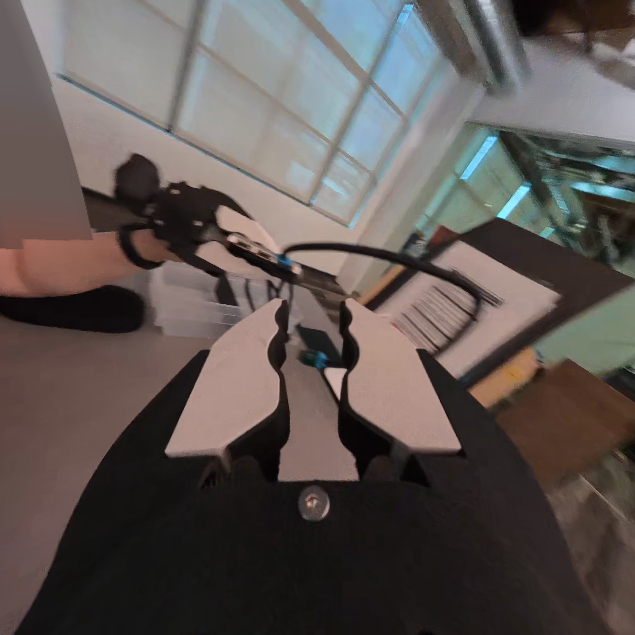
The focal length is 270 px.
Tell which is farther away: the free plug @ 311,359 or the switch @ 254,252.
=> the free plug
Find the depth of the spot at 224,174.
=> It's 265 centimetres away.
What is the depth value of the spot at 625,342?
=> Looks like 485 centimetres.
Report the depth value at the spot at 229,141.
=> Roughly 255 centimetres from the viewpoint.
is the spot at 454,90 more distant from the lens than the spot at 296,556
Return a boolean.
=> true
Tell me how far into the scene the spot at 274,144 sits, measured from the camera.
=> The spot at 274,144 sits about 274 centimetres away.
